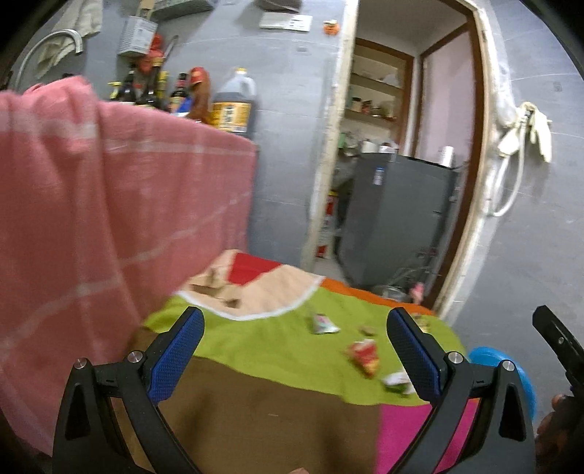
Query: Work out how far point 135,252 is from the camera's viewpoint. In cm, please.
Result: 17 cm
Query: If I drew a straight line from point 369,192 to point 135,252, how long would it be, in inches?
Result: 50 in
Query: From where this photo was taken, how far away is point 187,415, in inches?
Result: 5 in
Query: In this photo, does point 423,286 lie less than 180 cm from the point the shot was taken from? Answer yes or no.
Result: yes
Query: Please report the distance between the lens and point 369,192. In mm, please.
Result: 1234 mm
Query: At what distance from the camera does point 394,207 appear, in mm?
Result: 1095 mm
